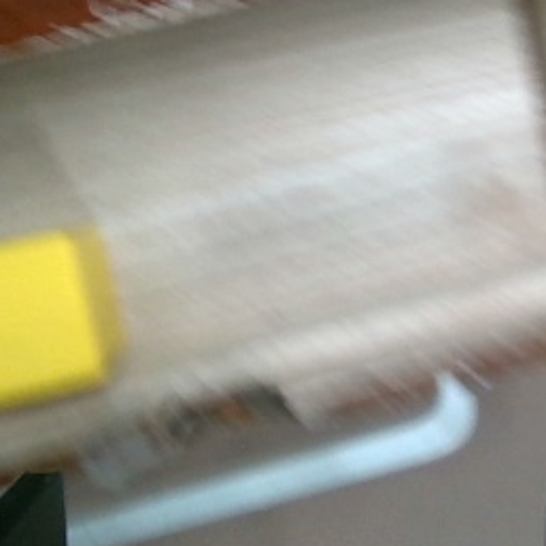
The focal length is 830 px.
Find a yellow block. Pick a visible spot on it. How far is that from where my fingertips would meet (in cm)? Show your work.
Where the fingertips would meet: pixel (314, 498), depth ≈ 16.4 cm
Yellow block: pixel (20, 311), depth ≈ 26.2 cm
Ahead = object depth - fingertip depth = 26.2 - 16.4 = 9.8 cm
Right of the fingertips ≈ -10.1 cm
Down from the fingertips ≈ -2.4 cm
Straight-line distance = √(ahead² + right² + down²) = √(9.8² + (-10.1)² + (-2.4)²) = 14.3 cm
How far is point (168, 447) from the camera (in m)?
0.255
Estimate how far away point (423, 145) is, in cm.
32.6
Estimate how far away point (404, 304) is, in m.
0.304
